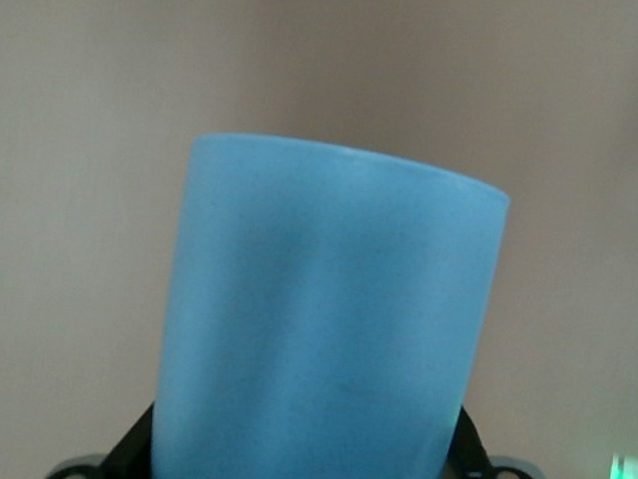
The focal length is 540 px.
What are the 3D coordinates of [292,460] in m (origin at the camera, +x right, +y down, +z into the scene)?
(-0.005, 0.042, 0.104)

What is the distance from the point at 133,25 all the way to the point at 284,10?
0.119 m

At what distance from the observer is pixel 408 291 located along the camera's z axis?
102 mm

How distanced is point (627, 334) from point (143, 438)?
55.7 cm

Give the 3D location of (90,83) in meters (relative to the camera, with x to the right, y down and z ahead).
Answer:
(-0.172, -0.118, 0.405)

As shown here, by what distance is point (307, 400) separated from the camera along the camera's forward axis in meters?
0.103

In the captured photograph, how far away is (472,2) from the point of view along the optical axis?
1.555 ft

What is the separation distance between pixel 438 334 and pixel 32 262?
1.256 ft

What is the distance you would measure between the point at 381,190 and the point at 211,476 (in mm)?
66

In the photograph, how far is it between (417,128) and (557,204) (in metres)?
0.165

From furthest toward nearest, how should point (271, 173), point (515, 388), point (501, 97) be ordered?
point (515, 388) → point (501, 97) → point (271, 173)

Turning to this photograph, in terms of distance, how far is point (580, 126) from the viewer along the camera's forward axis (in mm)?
514

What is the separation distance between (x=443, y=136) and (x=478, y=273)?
39.1 centimetres

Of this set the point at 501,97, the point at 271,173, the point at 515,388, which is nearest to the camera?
the point at 271,173

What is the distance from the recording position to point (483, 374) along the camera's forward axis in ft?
1.682

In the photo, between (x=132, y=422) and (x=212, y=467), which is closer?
(x=212, y=467)

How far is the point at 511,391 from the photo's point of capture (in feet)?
1.712

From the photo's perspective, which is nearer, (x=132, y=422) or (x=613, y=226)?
(x=132, y=422)

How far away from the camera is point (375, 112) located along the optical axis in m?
0.461

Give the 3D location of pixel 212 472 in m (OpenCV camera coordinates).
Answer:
(-0.021, 0.046, 0.109)

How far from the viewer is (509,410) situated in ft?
1.717

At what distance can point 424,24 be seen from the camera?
465 millimetres

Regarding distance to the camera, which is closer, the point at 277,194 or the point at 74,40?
the point at 277,194
